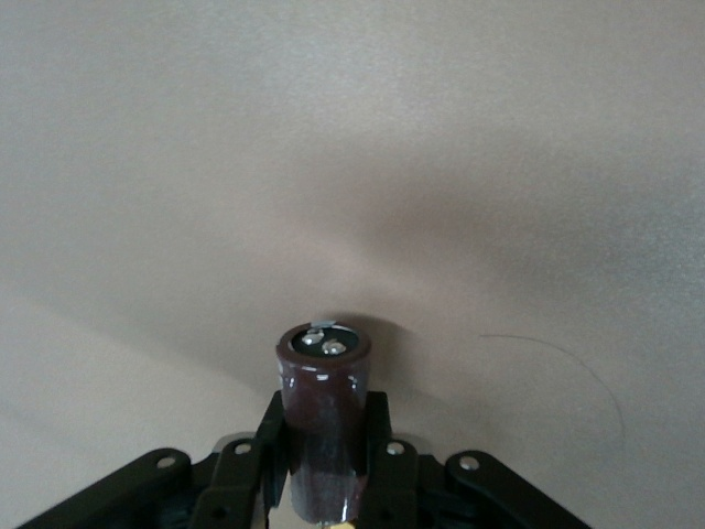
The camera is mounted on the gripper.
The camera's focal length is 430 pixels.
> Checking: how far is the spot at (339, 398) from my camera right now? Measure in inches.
5.1
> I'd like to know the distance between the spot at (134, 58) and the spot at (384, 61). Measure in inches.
3.5
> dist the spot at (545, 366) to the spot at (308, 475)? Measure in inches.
3.5
